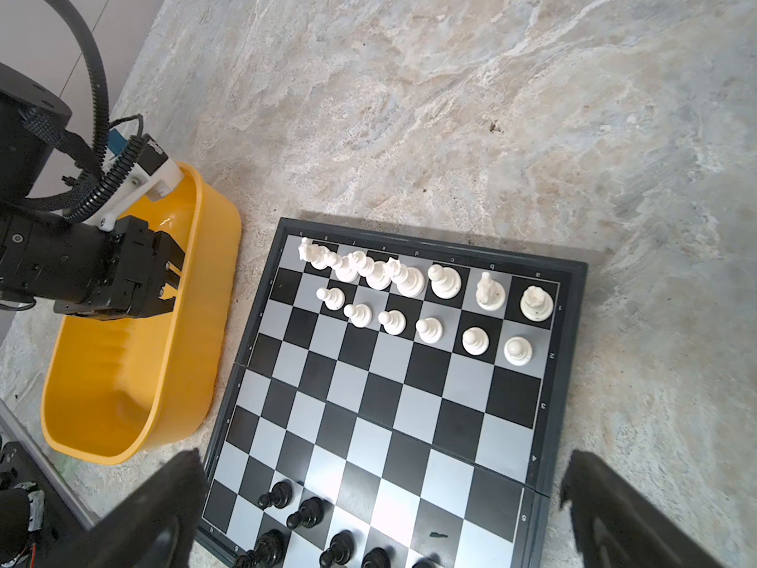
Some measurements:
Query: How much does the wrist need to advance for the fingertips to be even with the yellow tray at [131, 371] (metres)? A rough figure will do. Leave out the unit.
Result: 0.24
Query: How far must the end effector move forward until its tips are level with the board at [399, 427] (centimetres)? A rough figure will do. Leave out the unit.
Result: 11
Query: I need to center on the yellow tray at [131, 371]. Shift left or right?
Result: left
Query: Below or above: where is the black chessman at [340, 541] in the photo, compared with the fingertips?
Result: below
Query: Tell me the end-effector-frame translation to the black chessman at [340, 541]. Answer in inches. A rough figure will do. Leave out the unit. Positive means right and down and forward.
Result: -1, 7, 3
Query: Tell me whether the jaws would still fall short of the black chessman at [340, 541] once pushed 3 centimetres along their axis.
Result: yes
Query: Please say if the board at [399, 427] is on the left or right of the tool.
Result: right
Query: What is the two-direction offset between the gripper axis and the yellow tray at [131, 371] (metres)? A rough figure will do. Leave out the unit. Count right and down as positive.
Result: -0.26, 0.19
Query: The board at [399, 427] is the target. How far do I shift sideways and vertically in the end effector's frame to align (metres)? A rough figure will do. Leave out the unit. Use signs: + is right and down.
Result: 0.01, 0.12
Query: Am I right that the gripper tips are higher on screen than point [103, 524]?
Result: yes
